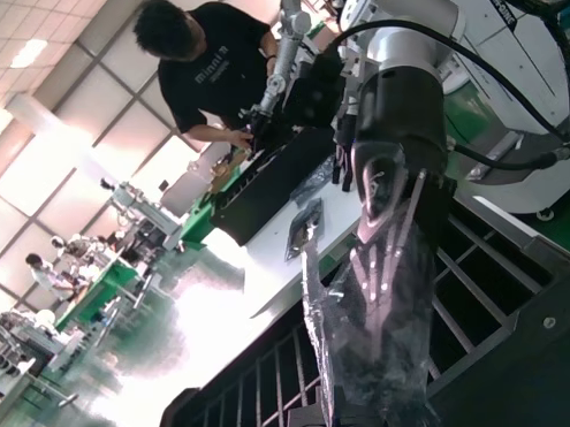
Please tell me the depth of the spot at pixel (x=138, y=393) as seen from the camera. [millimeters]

3656 mm from the camera.

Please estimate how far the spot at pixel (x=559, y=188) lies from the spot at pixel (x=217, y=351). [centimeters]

Around 236.7 cm.

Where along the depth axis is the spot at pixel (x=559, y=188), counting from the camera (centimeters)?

It's 149.9 cm away.

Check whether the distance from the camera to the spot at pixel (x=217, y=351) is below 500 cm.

yep

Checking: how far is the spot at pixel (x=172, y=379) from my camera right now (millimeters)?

Close to 3361 mm.

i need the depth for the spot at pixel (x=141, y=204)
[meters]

The depth is 6.175 m.

